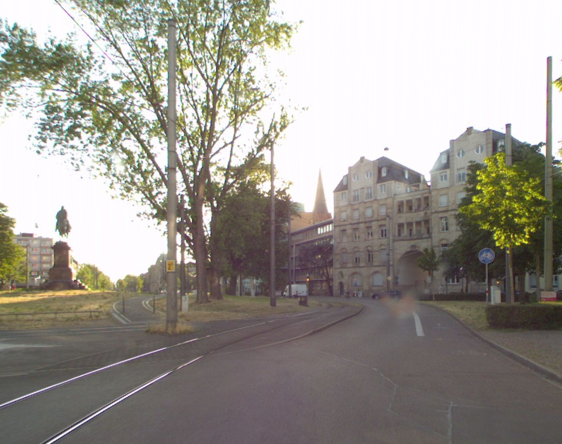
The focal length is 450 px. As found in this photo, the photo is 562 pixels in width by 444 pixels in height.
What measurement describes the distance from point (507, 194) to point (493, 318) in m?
5.91

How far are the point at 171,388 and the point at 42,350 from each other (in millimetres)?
6306

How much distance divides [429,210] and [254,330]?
2426 inches

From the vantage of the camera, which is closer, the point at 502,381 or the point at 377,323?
the point at 502,381

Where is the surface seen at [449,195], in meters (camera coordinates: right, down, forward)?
(26.20, -3.85, 70.28)

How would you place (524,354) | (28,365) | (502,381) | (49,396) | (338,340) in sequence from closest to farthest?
(49,396), (502,381), (28,365), (524,354), (338,340)

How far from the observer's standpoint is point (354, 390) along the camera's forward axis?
21.8 feet

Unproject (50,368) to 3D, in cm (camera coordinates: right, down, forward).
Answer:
(-465, 294, 887)

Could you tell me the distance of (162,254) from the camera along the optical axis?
16.0m

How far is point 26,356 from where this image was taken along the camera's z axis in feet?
33.9

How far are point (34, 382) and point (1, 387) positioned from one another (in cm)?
51

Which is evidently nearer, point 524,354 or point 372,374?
point 372,374

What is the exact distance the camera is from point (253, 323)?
20707 millimetres

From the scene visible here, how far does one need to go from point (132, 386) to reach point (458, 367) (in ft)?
20.7

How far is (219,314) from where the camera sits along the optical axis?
2437 cm

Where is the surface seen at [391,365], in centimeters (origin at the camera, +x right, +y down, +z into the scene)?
(233, 299, 907)

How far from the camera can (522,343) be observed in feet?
40.3

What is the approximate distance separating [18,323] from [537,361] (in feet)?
64.8

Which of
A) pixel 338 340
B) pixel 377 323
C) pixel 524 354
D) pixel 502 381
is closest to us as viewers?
pixel 502 381

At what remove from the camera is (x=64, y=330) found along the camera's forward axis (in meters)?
18.3

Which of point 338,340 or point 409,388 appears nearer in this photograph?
point 409,388

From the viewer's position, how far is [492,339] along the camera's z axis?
13.3 meters

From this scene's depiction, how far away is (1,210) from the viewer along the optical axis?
72184 mm
